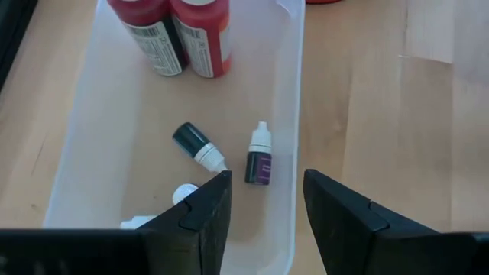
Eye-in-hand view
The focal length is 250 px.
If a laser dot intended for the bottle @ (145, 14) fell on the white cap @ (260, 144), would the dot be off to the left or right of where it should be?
Right.

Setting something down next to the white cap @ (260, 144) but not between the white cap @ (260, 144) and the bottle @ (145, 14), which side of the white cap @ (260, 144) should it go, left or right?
Right.

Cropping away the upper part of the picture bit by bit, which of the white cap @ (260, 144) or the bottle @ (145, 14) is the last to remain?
The white cap.

